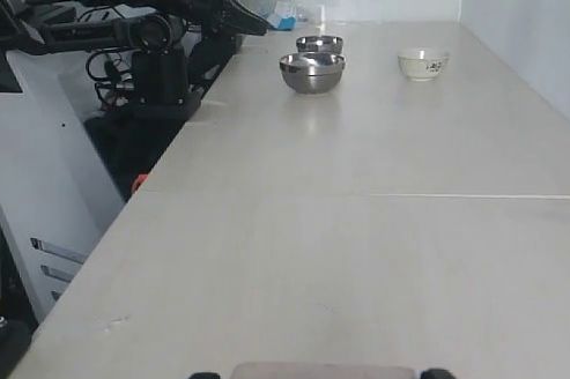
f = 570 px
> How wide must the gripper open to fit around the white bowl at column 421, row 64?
10.0 cm
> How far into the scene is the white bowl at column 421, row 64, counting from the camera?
123.8 cm
